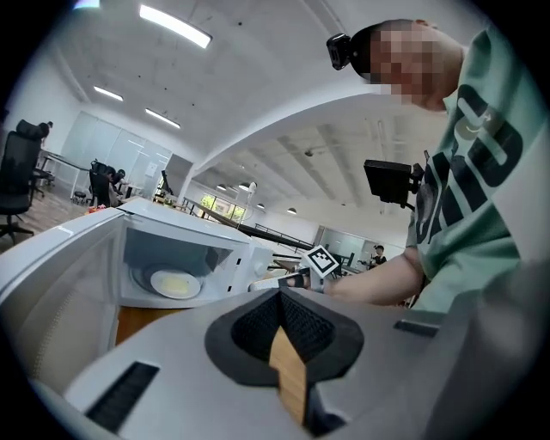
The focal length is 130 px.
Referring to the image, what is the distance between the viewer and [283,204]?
264.31 inches

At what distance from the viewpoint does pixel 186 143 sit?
3.556 meters

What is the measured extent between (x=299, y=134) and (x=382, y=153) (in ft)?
6.647

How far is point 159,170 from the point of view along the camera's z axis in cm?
326.2

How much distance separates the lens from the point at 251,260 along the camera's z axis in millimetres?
392

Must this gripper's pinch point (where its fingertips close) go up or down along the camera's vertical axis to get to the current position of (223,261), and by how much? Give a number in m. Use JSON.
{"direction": "down", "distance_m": 0.073}

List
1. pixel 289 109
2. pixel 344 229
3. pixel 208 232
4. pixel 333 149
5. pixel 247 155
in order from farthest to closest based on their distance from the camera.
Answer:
pixel 344 229 → pixel 247 155 → pixel 333 149 → pixel 289 109 → pixel 208 232

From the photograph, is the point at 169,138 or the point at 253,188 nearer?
the point at 253,188

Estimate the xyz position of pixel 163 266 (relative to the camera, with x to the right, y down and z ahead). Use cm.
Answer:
(-39.6, 15.4, 35.8)

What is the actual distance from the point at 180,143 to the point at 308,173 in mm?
4632

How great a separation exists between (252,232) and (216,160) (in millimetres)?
2499

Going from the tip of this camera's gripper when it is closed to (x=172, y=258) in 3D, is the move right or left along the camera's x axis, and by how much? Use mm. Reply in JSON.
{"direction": "left", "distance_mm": 409}

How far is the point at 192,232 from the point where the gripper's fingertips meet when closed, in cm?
27.0

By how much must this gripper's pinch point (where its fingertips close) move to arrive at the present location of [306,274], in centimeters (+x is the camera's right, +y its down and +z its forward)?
(4.9, 4.7, 13.0)

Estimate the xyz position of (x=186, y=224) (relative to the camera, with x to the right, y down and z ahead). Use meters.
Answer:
(-0.232, 0.005, 0.296)

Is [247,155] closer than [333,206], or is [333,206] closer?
[247,155]

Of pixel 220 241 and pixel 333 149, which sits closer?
pixel 220 241

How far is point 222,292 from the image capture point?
0.371 metres

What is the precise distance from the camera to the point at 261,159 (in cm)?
454.6

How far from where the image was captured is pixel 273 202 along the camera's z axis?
22.740 feet

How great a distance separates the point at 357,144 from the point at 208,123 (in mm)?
4235

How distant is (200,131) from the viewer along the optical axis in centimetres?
364.5

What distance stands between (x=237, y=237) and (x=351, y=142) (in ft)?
10.836

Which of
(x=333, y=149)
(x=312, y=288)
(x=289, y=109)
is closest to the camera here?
(x=312, y=288)

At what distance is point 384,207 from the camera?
4.188 meters

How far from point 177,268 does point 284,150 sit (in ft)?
14.073

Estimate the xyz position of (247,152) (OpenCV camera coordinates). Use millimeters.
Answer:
(-1058, -2571, 4344)
